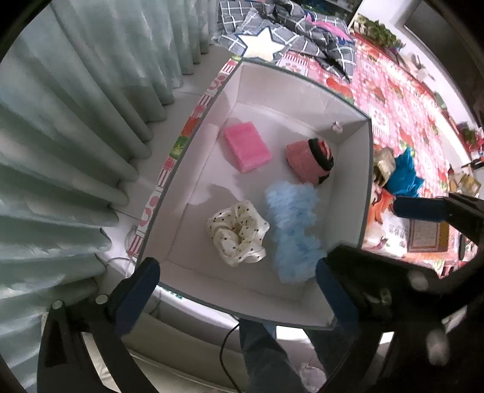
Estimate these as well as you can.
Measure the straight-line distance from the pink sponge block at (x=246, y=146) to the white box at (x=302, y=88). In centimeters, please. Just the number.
12.0
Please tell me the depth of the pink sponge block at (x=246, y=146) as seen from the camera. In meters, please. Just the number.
0.260
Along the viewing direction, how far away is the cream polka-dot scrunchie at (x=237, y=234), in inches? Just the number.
9.1
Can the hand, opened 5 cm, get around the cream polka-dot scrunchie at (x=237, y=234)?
Nope
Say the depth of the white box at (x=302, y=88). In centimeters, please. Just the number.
21.2
